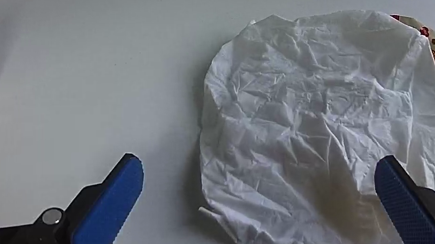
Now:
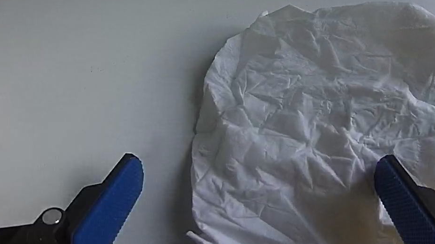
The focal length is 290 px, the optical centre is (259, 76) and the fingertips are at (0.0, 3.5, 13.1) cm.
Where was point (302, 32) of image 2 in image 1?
[284, 38]
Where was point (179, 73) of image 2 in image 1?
[183, 75]
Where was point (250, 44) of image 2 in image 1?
[241, 49]
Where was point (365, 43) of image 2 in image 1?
[338, 45]
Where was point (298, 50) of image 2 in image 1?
[282, 53]
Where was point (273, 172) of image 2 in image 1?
[263, 152]
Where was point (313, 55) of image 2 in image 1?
[294, 56]
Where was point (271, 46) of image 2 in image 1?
[259, 50]
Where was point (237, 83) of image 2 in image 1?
[231, 83]
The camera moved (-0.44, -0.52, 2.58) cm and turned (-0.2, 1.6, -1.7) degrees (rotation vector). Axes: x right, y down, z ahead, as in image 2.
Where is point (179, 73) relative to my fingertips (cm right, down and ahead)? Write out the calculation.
Same point in image 1: (183, 75)
Lens distortion: small
Without the rotation = (183, 75) rotated by (0.2, -1.6, 1.7) degrees = (174, 72)
Parallax in x = 174 - 179 = -5 px, too small to triangulate
Depth by eye ≈ 15.8 cm
Right of the camera = (x - centre x) × depth / focal length = (179 - 259) × 15.8 / 290 = -4.4 cm
Down from the camera = (y - centre y) × depth / focal length = (73 - 76) × 15.8 / 290 = -0.2 cm
Offset = (right, down, depth) - fingertips = (-4.4, -0.2, 15.8) - (0.0, 3.5, 13.1) = (-4.4, -3.7, 2.7) cm
Is that point where the fingertips would close? no
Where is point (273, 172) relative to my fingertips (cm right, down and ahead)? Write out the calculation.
Same point in image 1: (263, 152)
Lens distortion: too large to triangulate
Depth by eye ≈ 11.3 cm
Right of the camera ≈ 0.5 cm
Down from the camera ≈ 3.9 cm
Offset = (right, down, depth) - fingertips = (0.5, 3.9, 11.3) - (0.0, 3.5, 13.1) = (0.5, 0.4, -1.8) cm
Is that point where the fingertips would close? yes
